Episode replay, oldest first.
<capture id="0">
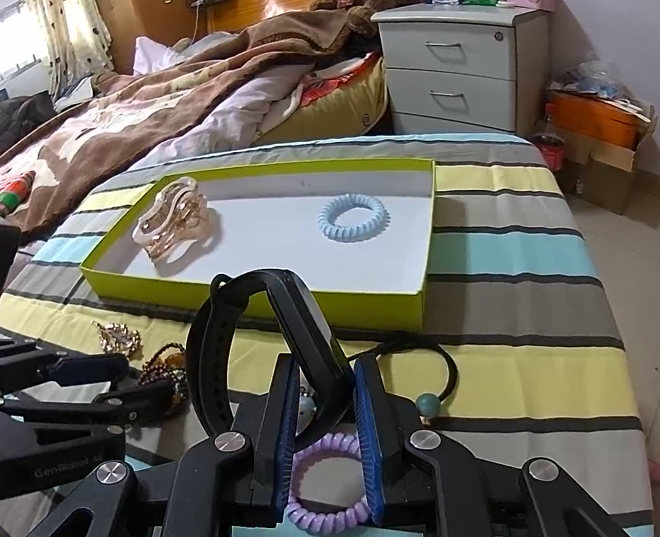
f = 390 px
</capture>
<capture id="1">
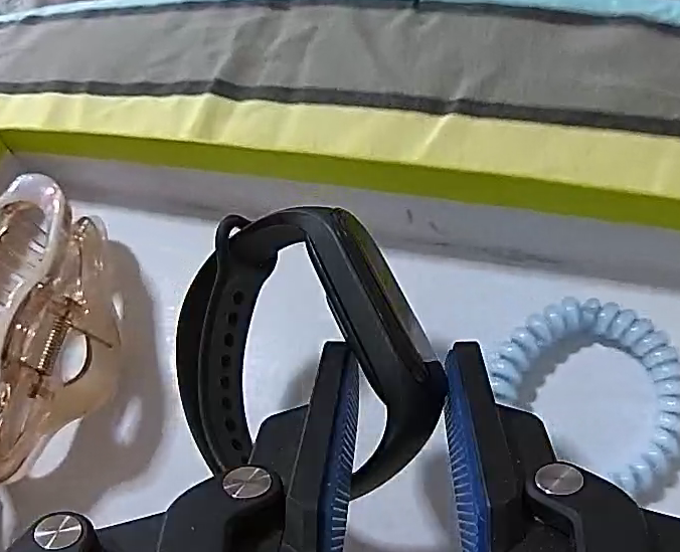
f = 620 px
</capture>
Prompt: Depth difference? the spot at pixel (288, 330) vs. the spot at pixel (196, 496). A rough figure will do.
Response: 9 cm

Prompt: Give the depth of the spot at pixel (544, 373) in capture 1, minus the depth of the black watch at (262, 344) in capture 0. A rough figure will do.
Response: -8 cm

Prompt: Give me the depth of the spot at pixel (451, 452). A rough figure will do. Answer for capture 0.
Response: 7 cm

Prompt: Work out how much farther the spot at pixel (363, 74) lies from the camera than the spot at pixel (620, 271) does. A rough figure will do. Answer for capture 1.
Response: 6 cm

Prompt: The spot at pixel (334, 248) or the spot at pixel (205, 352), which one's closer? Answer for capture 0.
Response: the spot at pixel (205, 352)

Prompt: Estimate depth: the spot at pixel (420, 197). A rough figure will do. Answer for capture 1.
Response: 16 cm

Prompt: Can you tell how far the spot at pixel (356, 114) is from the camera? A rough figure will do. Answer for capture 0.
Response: 102 cm

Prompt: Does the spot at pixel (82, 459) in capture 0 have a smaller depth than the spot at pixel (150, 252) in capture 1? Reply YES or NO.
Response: YES

